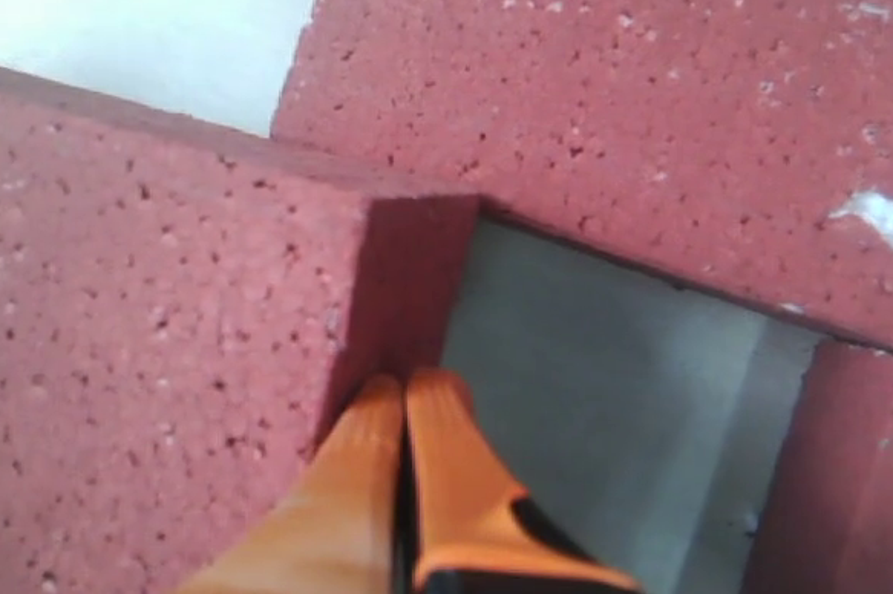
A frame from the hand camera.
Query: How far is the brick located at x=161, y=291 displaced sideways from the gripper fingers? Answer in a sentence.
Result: The arm's lateral step to align the jaws with the brick located at x=161, y=291 is 35 mm left.
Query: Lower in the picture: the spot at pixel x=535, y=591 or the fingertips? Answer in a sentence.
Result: In the picture, the spot at pixel x=535, y=591 appears lower than the fingertips.
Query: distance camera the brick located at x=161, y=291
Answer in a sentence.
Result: The estimated depth of the brick located at x=161, y=291 from the camera is 110 mm.
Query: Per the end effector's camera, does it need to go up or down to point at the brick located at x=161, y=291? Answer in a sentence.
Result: Aiming the end effector at the brick located at x=161, y=291 requires, in the camera image, a move up.
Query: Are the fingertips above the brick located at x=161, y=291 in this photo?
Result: No.
